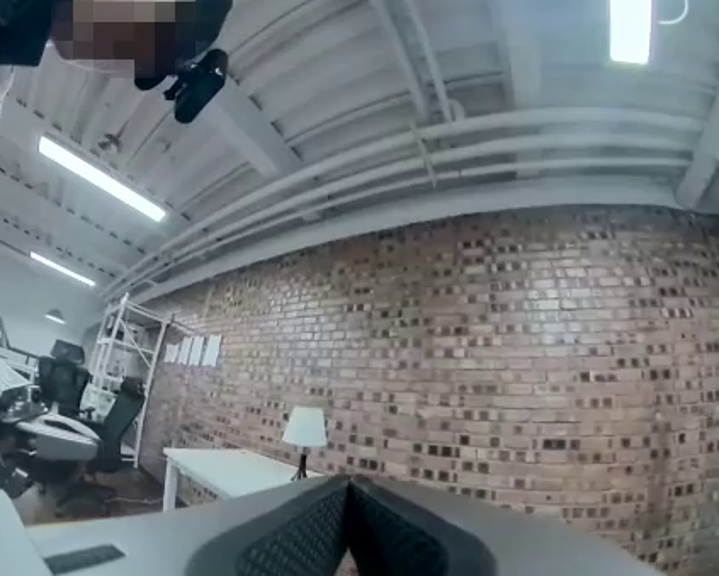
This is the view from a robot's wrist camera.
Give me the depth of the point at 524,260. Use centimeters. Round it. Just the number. 125
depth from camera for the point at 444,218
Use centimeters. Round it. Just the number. 162
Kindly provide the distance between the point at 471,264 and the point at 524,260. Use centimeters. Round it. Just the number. 28
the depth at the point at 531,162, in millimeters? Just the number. 1266
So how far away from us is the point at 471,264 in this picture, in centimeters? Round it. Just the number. 138
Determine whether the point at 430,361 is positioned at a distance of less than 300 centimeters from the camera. Yes.
